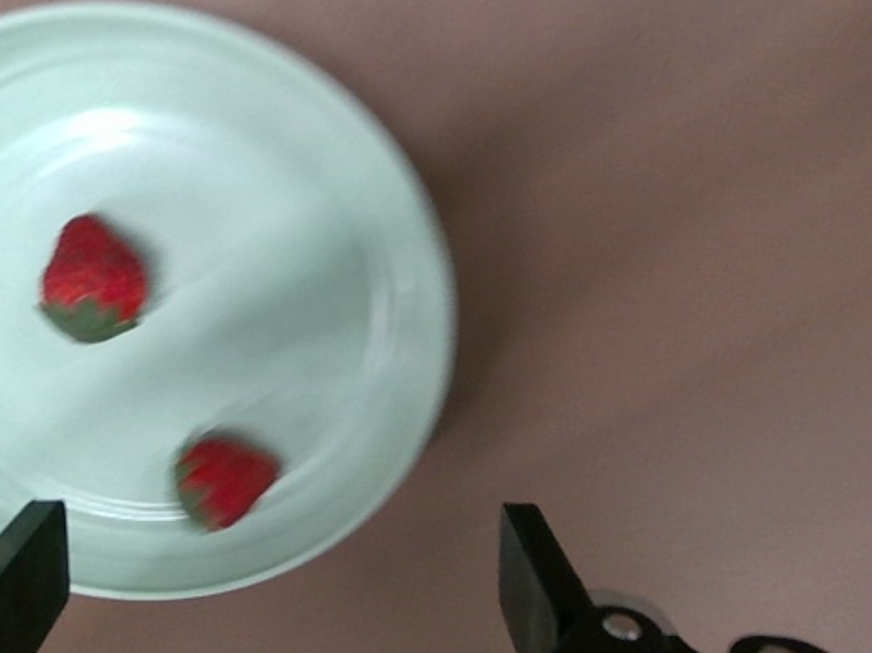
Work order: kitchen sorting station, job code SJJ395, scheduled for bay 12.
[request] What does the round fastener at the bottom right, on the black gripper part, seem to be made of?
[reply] Metal
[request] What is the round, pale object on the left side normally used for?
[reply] Serving or holding food
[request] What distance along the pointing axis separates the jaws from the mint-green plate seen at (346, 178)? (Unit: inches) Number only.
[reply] 2.6
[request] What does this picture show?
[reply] Two strawberries rest on a pale green plate on a brownish surface, with the dark jaws of a gripper at the bottom edge.
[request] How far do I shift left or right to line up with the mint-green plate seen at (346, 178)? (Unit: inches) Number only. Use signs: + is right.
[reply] 0.6
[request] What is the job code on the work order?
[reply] The job code is SJJ395.
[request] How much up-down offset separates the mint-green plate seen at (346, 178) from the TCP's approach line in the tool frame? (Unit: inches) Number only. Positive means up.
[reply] 3.0
